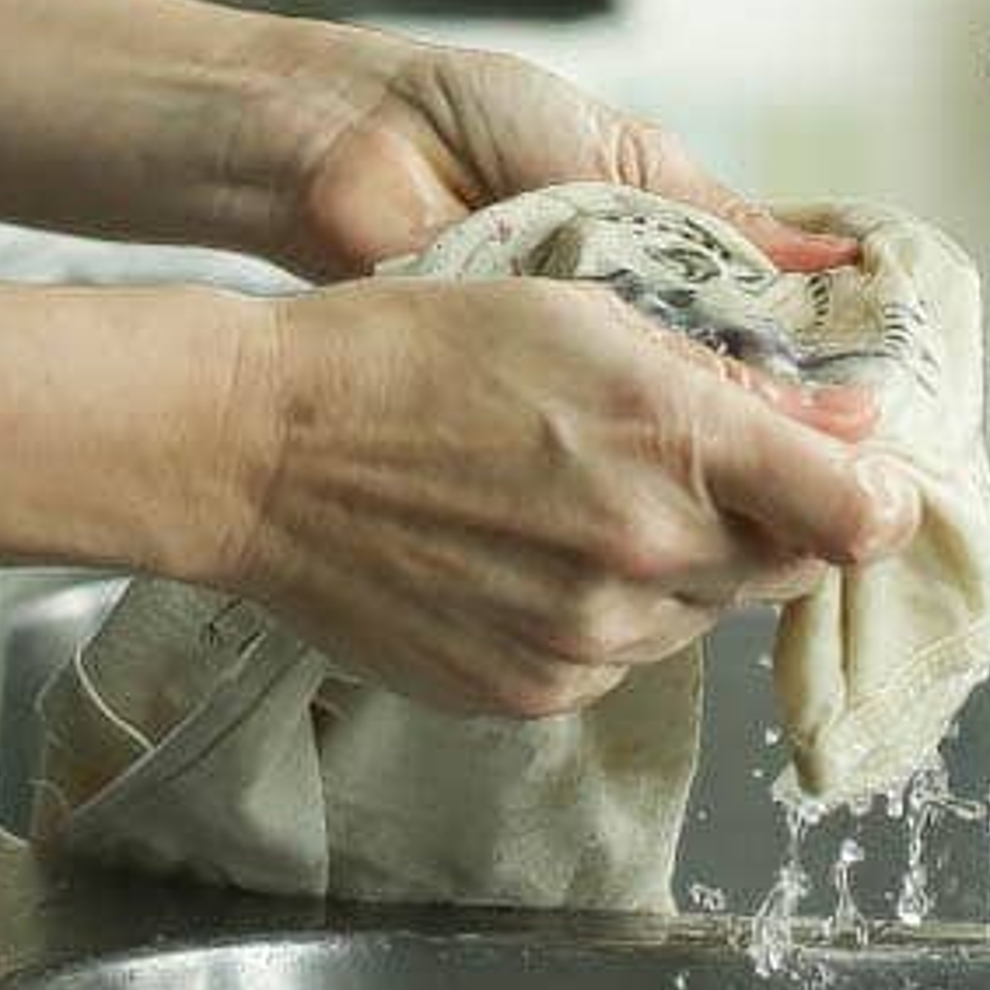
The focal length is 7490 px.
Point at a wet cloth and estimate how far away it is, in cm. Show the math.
Location: (624, 764)
Edges: (78, 858), (977, 386)
Size in the image = √((977 - 78)² + (858 - 386)²) = 1015 px
Real size ≈ 20.7 cm
Depth = focal length · real size / size in the image = 7490 · 20.7 / 1015 = 152.8 cm
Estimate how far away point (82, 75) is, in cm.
167.1
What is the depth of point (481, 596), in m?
1.386
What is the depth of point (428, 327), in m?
1.376
